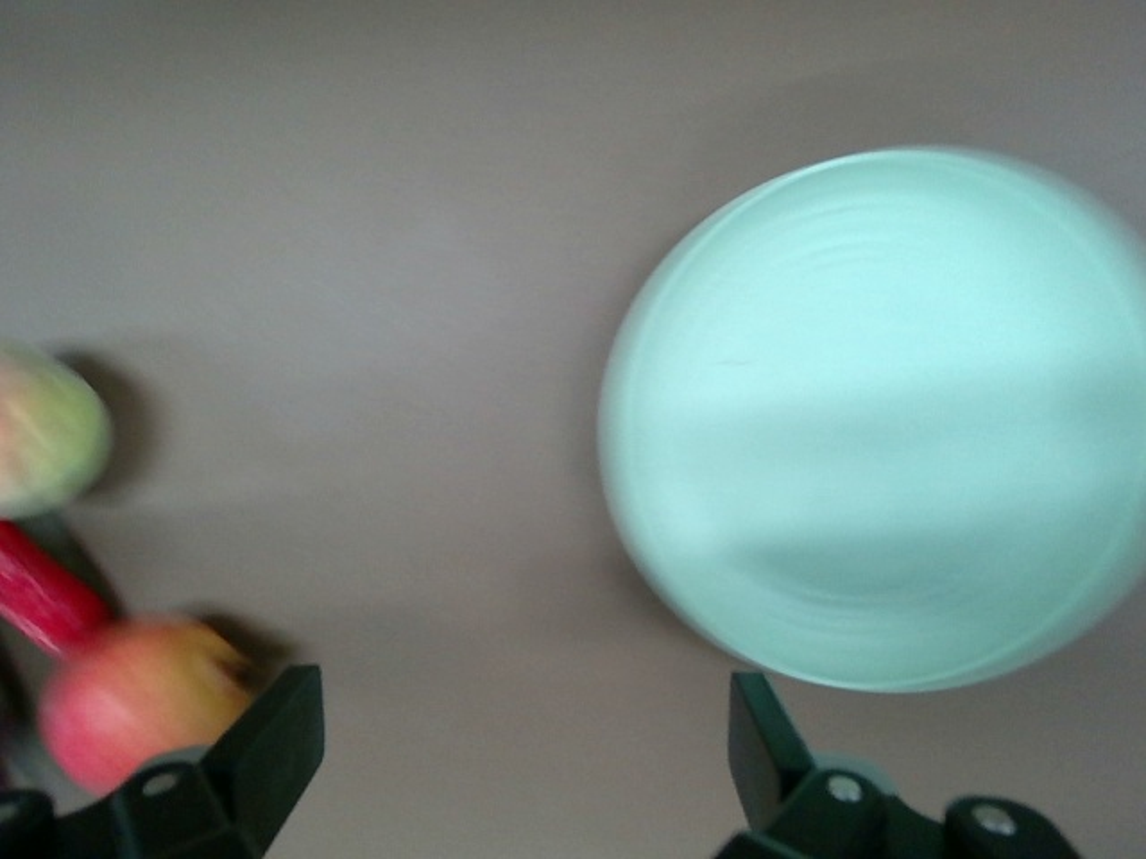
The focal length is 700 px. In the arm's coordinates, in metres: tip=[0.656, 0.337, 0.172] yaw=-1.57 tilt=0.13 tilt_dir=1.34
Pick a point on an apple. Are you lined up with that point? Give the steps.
Apple: at (128, 716)
Where the gripper would land: (597, 524)
Gap right in the picture ≈ -0.204 m
Gap up in the picture ≈ -0.076 m
Picture right, in the arm's axes = (cos(yaw), sin(yaw)) = (cos(-1.57), sin(-1.57)) = (0.001, -1.000)
Picture up, in the arm's axes = (-sin(yaw), cos(yaw)) = (1.000, 0.001)
Move = gap right * picture right + gap up * picture up = -0.204 * (0.001, -1.000) + (-0.076) * (1.000, 0.001) = (-0.076, 0.204) m
Target = tip + move = (0.656, 0.337) + (-0.076, 0.204) = (0.580, 0.541) m
Distance to move = sqrt((-0.076)^2 + 0.204^2) = 0.218 m
Lined up (within 0.02 m)? 0.218 >= 0.02, so no
